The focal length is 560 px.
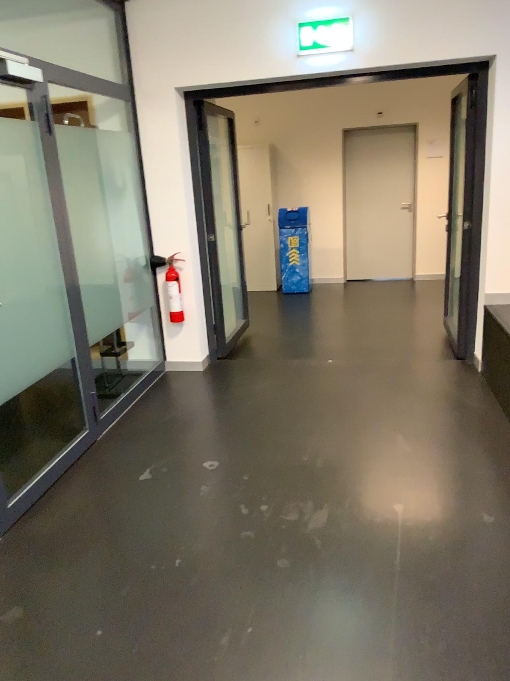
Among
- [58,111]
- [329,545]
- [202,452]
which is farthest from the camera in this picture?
[58,111]

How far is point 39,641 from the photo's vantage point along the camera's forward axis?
6.20ft

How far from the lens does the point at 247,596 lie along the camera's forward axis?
2.03 metres

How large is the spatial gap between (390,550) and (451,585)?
266 millimetres

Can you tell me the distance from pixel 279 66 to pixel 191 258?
4.71 feet

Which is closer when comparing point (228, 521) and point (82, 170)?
point (228, 521)

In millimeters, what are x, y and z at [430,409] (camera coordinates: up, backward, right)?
(-465, -3424, 1071)

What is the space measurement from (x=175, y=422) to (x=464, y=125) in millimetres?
2772

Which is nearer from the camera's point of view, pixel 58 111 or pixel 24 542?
pixel 24 542

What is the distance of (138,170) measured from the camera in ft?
13.4

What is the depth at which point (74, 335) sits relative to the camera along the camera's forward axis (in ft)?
10.2

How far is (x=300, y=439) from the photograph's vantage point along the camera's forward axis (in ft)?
10.5

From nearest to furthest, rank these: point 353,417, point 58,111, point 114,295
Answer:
1. point 353,417
2. point 58,111
3. point 114,295

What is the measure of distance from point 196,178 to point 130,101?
27.1 inches

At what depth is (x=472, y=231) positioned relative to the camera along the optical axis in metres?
4.00

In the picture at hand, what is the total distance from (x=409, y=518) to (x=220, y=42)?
3.15 meters

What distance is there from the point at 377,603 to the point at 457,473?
99cm

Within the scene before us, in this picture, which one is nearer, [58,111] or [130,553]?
[130,553]

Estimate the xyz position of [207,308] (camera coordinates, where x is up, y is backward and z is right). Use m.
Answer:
(0.19, -4.43, -0.37)

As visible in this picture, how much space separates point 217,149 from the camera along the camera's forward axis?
15.8 feet

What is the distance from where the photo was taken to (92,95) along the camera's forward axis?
4008 millimetres

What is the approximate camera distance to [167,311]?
4352 mm

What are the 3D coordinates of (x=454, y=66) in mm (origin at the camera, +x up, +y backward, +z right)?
(1709, -3623, 1287)
